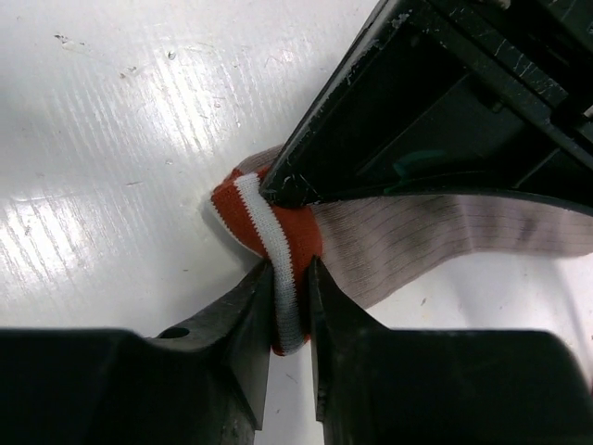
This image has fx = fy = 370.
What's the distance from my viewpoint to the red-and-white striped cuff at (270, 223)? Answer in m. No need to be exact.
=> Roughly 0.13 m from the viewpoint.
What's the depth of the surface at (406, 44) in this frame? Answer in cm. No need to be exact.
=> That's 9 cm.
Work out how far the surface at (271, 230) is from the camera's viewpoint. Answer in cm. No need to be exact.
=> The depth is 13 cm.
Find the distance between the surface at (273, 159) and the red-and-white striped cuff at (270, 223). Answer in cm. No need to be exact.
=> I'd say 3 cm.
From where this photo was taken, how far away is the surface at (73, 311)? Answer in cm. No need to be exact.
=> Approximately 13 cm.
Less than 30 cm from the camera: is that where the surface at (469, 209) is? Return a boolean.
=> true
